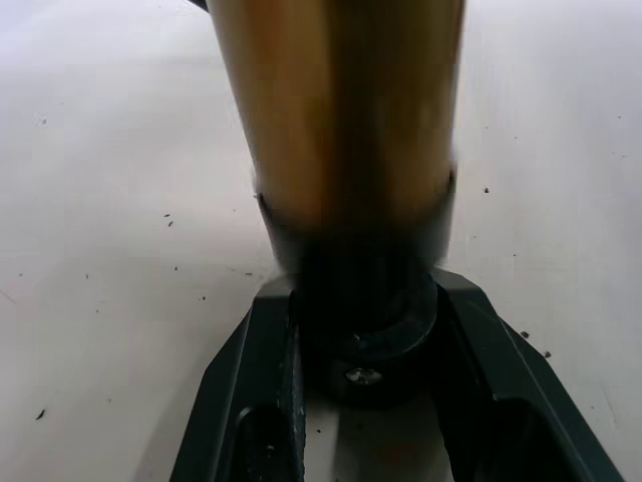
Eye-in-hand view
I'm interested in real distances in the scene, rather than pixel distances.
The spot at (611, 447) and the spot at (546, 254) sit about 1.9 in from each other.
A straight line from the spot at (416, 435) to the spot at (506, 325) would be 1.2 in long.
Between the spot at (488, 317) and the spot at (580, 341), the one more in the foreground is the spot at (488, 317).
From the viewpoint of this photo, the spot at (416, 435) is 3.2 in away.
